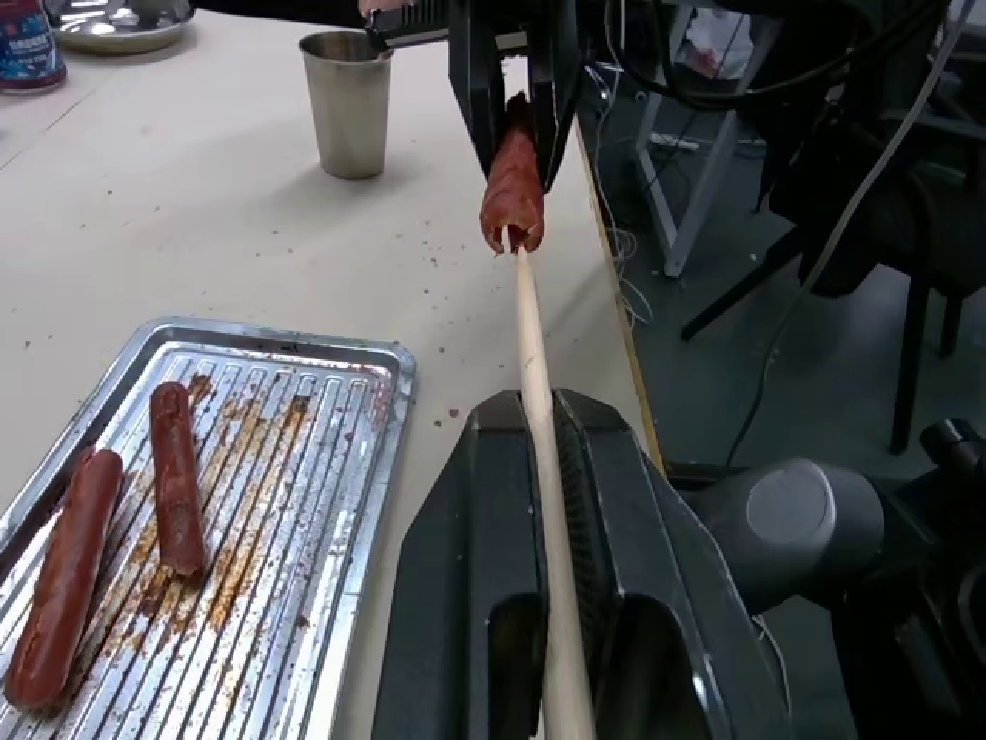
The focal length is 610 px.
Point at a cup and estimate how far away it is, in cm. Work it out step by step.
Pixel: (347, 73)
Opposite edges: (342, 30), (369, 176)
Apparent size = √((369 − 342)² + (176 − 30)²) = 148 px
True size ≈ 10.4 cm
Depth = focal length × true size / apparent size = 610 × 10.4 / 148 = 42.9 cm
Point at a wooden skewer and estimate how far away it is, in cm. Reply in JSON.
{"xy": [566, 705], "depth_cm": 6.2}
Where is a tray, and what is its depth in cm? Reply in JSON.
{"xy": [238, 655], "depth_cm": 20.0}
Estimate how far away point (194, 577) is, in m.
0.22
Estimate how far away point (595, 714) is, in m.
0.07
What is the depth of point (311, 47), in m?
0.42
